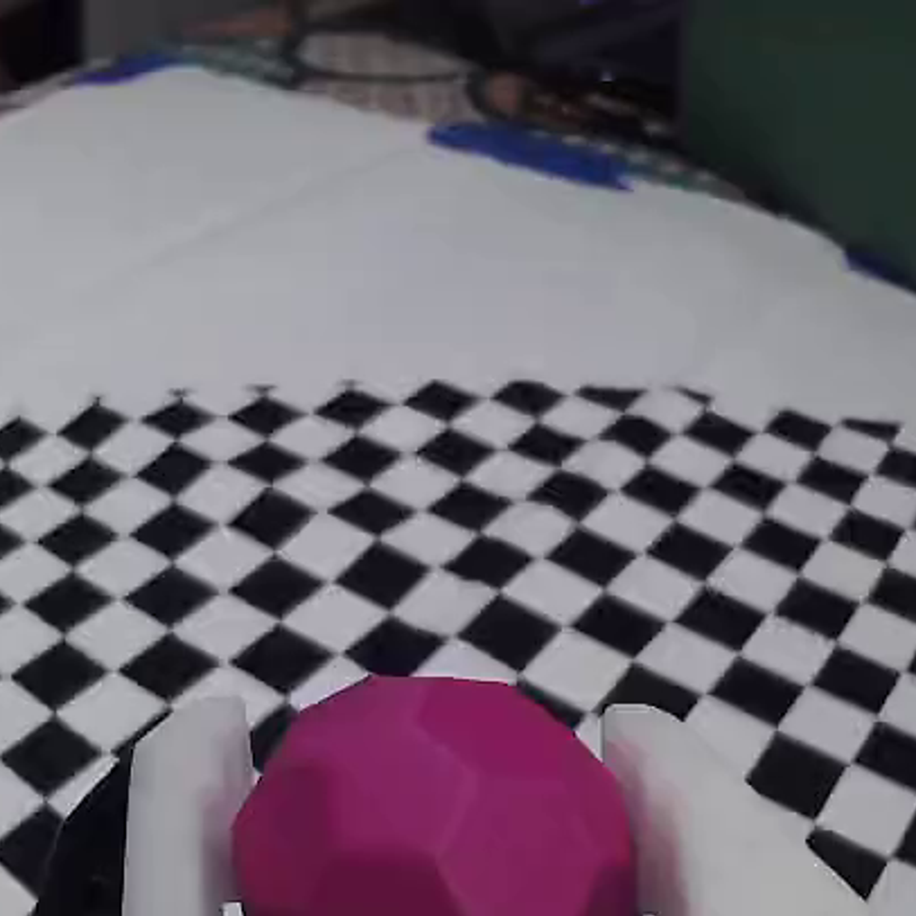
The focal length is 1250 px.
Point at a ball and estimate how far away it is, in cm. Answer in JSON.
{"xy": [436, 847], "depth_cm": 8.9}
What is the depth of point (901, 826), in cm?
26.2
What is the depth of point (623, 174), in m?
0.562
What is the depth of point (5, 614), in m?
0.304
